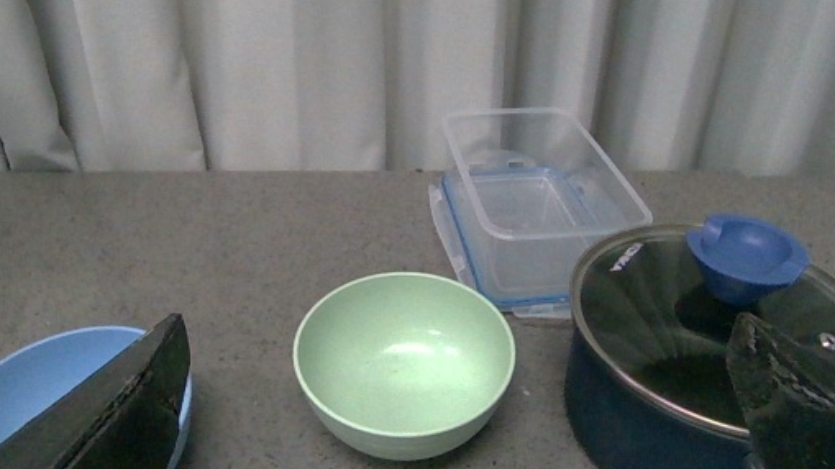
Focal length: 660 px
what's the side-to-side gap from the fingers to the green bowl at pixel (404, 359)
Use centimeters. Number only. Positive means right.
=> -0.1
Project the fingertip-to-green bowl vector onto the approach axis: how long is it? Use centimeters. Number only.
=> 25.0
How far is the green bowl from the tool's pointing line, up or down, in the wrist camera image? Use centimeters. Number only. Positive means down.
=> +25.7
